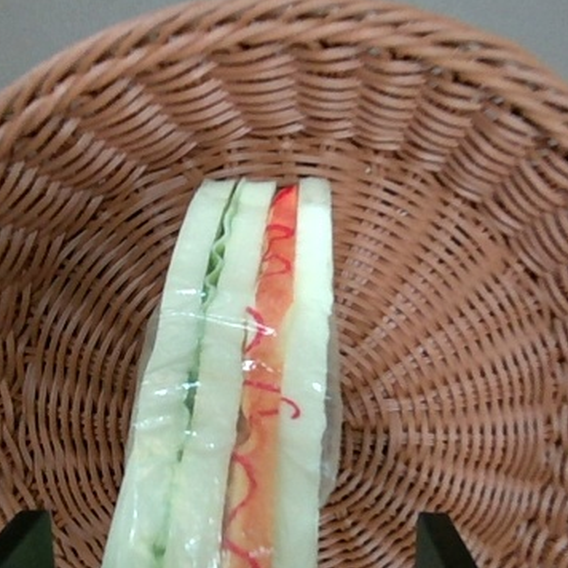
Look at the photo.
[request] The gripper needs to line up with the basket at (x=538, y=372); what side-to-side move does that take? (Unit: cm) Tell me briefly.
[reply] Maybe 11.3cm right.
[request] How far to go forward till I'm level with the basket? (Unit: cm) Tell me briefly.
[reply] 8.5cm or so.
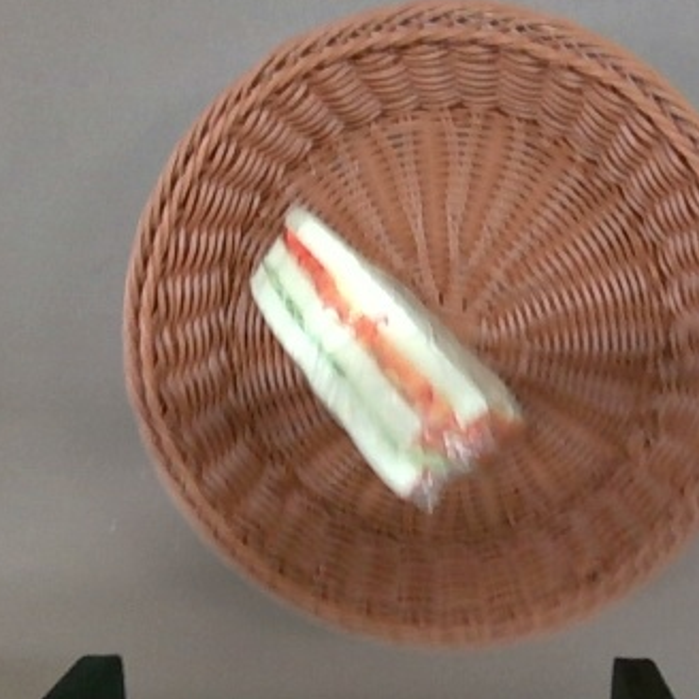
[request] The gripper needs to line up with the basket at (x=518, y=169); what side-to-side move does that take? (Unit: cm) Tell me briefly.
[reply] Maybe 5.3cm right.
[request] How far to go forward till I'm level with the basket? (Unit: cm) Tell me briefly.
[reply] 25.4cm or so.
